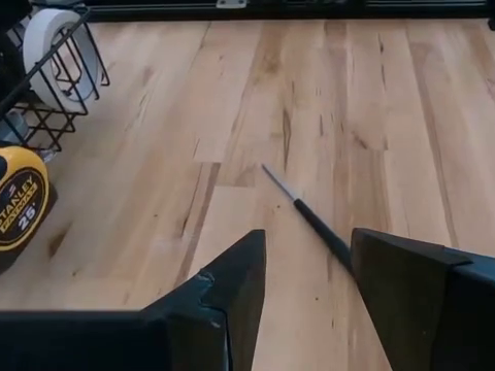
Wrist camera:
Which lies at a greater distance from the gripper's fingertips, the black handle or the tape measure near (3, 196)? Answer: the tape measure
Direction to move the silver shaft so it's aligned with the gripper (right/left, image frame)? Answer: right
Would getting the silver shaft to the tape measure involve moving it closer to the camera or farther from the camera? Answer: closer
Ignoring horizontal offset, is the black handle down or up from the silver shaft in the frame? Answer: down
